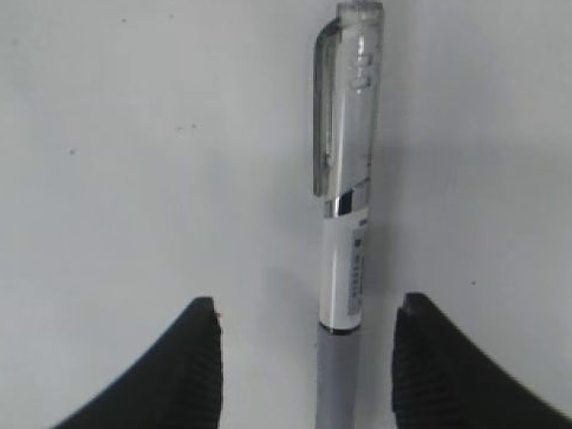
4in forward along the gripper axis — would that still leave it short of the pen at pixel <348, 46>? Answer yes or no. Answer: no
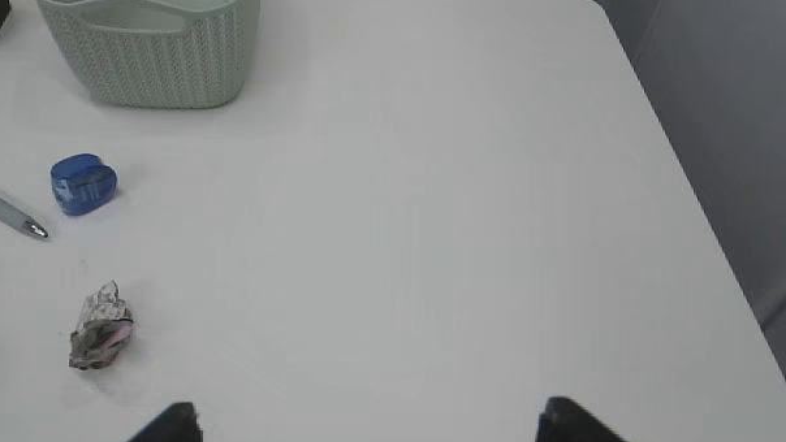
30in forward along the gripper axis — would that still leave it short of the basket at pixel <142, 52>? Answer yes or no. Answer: no
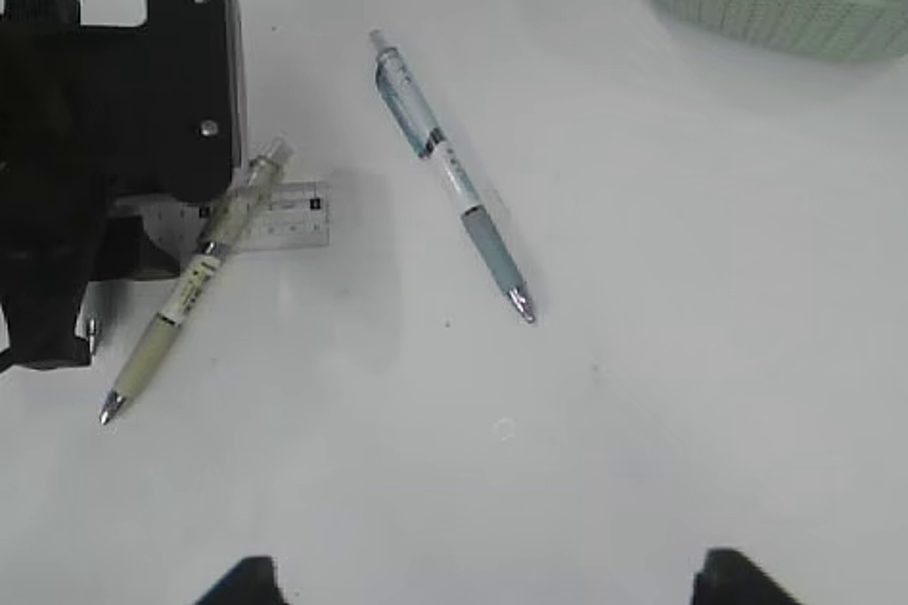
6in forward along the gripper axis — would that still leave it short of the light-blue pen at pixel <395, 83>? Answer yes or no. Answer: yes
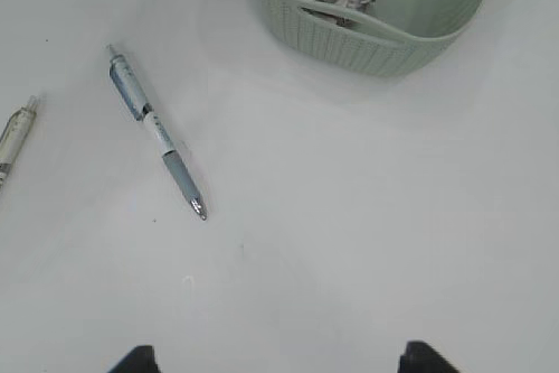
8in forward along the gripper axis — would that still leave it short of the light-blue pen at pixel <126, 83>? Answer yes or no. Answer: yes
